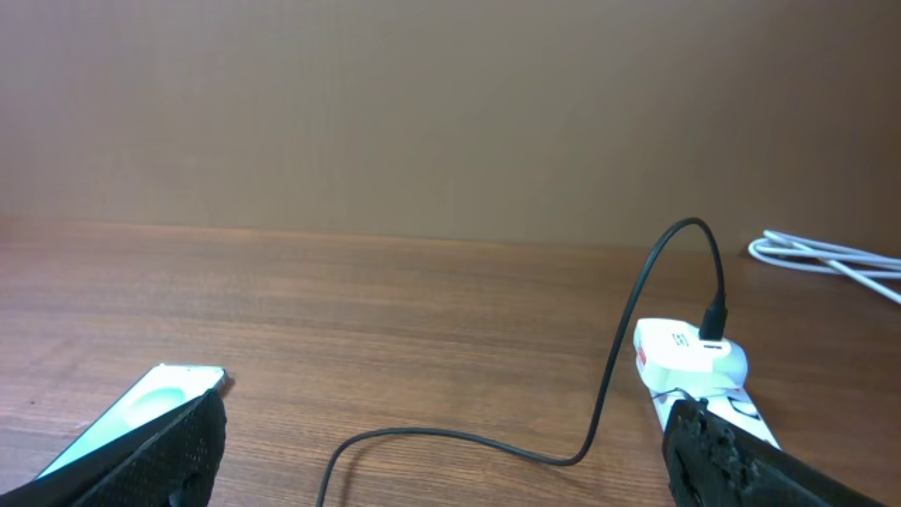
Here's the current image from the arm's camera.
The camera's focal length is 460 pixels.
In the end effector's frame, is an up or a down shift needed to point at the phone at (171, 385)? It's down.
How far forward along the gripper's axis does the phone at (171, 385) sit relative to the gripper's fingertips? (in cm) Around 21.5 centimetres forward.
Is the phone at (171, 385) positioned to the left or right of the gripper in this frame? Looks like left.
